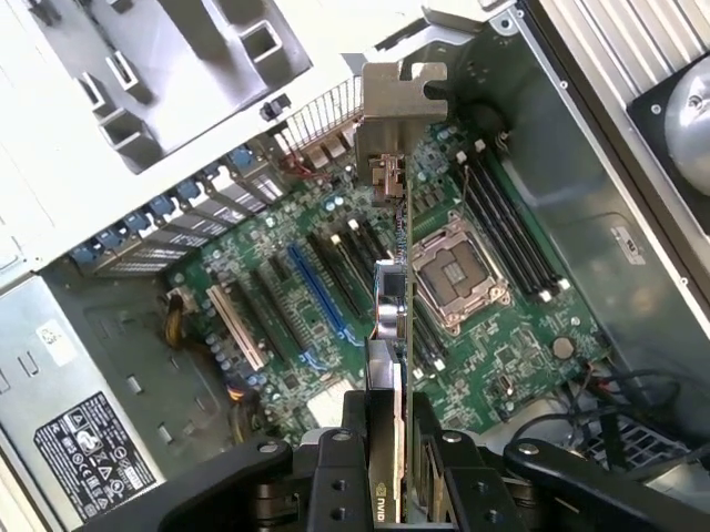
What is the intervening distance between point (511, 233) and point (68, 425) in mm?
370

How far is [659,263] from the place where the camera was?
26.9 cm

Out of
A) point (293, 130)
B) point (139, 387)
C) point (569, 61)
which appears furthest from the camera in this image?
point (293, 130)

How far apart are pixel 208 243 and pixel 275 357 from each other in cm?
12.2

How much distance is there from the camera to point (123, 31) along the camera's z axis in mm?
419

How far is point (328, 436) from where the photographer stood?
0.115 m

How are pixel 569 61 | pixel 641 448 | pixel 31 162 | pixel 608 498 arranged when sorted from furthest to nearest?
1. pixel 31 162
2. pixel 641 448
3. pixel 569 61
4. pixel 608 498

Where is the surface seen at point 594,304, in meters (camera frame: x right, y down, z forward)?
(0.218, 0.031, 0.398)

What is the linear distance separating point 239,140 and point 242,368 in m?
0.224

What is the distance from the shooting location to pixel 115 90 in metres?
0.418

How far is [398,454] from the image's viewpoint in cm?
14.3

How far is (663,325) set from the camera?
0.310 m

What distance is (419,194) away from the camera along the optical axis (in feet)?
1.328

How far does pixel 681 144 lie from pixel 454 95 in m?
0.220

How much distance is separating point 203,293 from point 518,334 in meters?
0.295

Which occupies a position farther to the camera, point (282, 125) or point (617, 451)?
point (617, 451)

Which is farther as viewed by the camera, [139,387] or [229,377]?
[229,377]

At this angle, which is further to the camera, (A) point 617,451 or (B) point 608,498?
(A) point 617,451

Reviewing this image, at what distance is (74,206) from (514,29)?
0.413m

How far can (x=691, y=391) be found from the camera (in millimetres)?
323

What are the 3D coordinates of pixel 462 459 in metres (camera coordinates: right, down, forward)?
(0.025, 0.045, 0.103)

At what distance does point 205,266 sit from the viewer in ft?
1.329

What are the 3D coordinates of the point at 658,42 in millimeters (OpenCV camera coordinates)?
(299, -225, 428)
